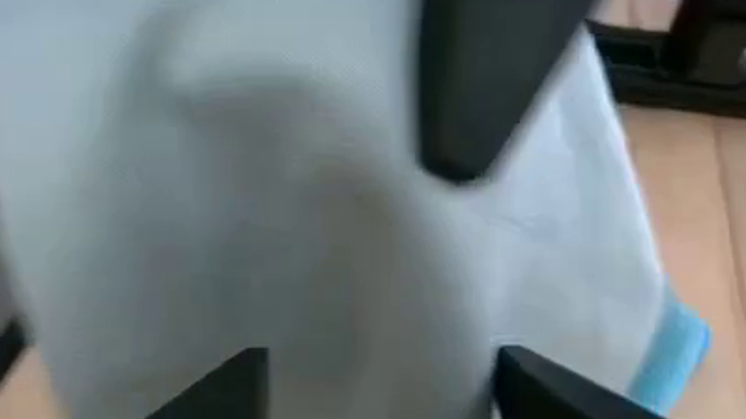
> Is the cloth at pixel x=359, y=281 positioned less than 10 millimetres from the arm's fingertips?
no
